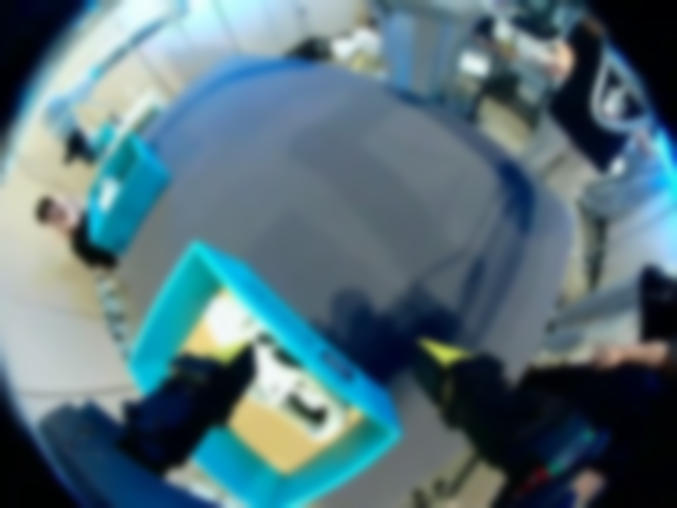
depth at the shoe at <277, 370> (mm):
263
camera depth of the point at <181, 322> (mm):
338
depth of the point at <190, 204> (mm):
470
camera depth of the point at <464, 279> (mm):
359
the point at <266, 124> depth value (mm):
506
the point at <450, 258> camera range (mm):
372
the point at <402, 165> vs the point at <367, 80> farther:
point at <367, 80>
